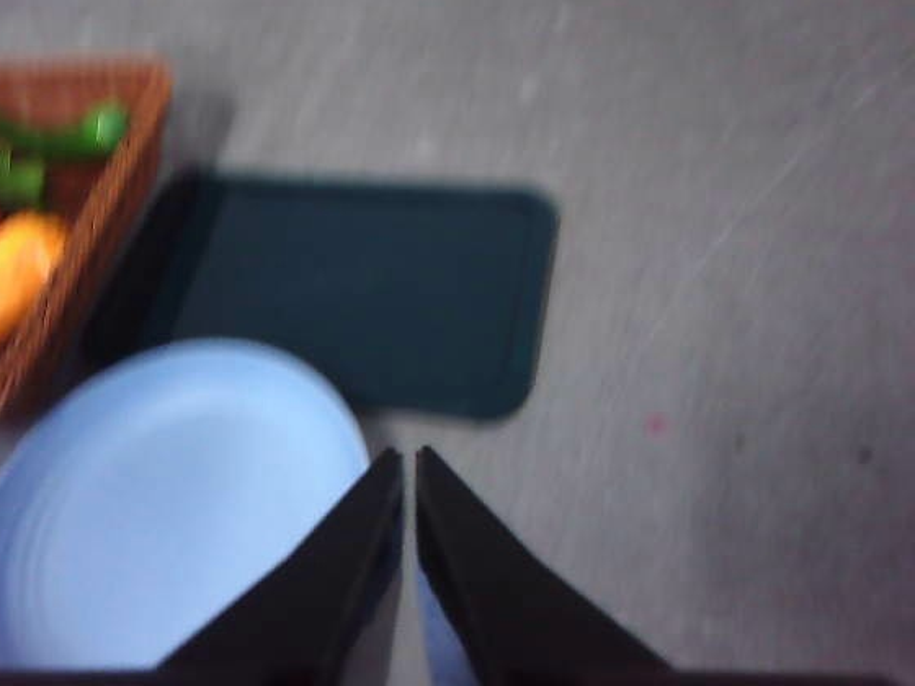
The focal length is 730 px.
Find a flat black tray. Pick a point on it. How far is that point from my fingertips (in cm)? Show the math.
Where the fingertips would meet: at (411, 468), depth: about 12.3 cm
Flat black tray: at (361, 294), depth: about 42.9 cm
Ahead = object depth - fingertip depth = 42.9 - 12.3 = 30.6 cm
Right of the fingertips: about -2.6 cm
Down from the fingertips: about -2.8 cm
Distance = sqrt(ahead^2 + right^2 + down^2) = sqrt(30.6^2 + (-2.6)^2 + (-2.8)^2) = 30.8 cm
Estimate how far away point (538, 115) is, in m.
0.498
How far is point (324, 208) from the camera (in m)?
0.470
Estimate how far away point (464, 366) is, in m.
0.392
